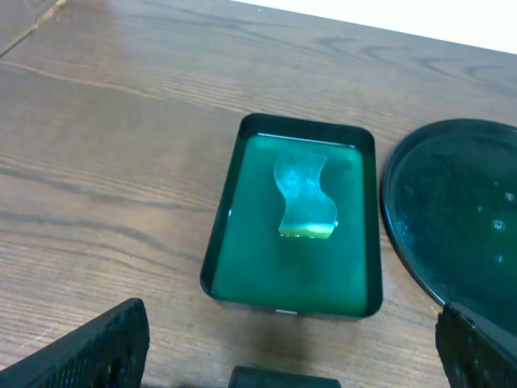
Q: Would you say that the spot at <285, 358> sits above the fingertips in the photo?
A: no
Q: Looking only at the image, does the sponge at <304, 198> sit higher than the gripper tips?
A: yes
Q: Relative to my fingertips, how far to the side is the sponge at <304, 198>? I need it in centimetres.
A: right: 1.4 cm
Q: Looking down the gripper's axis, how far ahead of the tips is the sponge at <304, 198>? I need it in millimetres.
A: around 315 mm
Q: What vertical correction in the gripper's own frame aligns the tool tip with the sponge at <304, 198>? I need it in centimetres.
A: down: 12.3 cm
